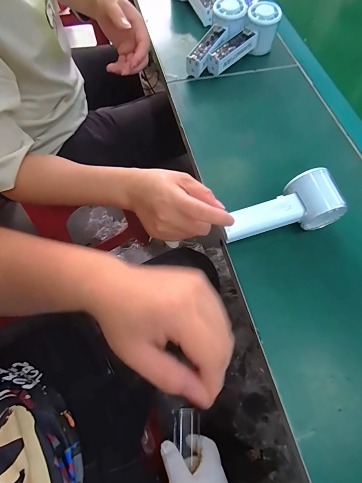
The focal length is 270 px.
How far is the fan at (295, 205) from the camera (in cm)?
34.2
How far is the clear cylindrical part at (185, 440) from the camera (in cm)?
43.7
